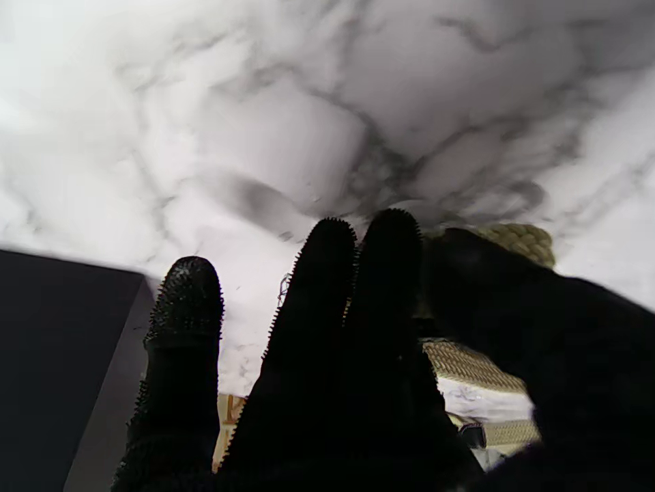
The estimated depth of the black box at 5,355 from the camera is 17.6 centimeters.
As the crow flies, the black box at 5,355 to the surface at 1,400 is 2.1 centimeters.
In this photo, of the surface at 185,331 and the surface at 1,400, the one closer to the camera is the surface at 185,331.
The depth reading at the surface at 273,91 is 10.4 centimeters.
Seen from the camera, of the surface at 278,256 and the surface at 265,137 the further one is the surface at 278,256.
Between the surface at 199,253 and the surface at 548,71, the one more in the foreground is the surface at 548,71.
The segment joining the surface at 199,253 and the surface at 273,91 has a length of 10.7 centimeters.
